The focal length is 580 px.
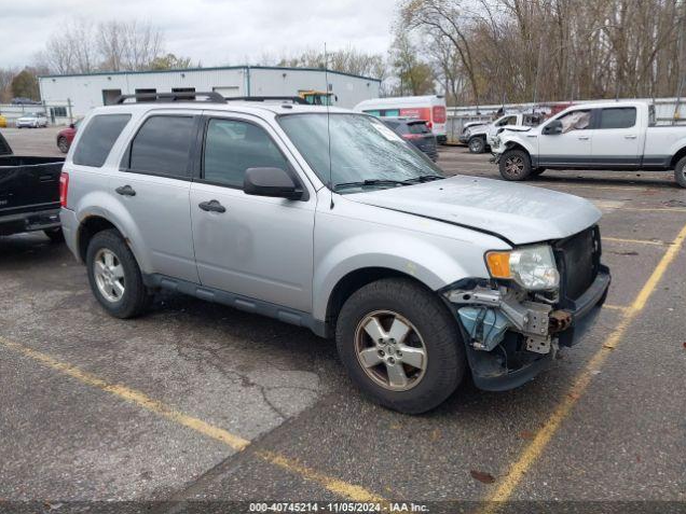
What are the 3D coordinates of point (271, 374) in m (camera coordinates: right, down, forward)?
(-0.51, 0.84, 4.14)

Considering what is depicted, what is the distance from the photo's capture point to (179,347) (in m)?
4.63

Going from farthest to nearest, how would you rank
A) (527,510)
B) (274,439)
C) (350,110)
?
1. (350,110)
2. (274,439)
3. (527,510)

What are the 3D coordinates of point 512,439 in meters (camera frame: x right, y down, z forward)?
(0.96, 1.04, 3.30)

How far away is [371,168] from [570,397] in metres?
2.04

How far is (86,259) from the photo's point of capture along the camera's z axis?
5410 mm

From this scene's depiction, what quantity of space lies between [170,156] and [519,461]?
3390 mm

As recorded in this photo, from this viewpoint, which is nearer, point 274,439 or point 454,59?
point 274,439

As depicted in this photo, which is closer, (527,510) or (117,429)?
(527,510)

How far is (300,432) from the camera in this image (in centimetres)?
339

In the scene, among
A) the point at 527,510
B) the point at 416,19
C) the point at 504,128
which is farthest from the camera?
the point at 416,19

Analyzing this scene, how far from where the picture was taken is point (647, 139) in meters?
13.2

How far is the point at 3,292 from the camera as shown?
624 centimetres

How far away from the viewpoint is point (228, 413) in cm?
361

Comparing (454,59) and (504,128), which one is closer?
(504,128)

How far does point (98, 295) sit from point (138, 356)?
4.01ft

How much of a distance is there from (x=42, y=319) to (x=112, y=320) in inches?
27.2

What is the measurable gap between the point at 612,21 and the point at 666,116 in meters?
8.81

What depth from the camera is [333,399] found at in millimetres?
3772

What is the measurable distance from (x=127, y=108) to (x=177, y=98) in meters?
0.46

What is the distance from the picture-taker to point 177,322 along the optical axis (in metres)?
5.20

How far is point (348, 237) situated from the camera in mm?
3570

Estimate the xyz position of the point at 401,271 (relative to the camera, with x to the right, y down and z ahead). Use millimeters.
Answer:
(336, 80, 3313)
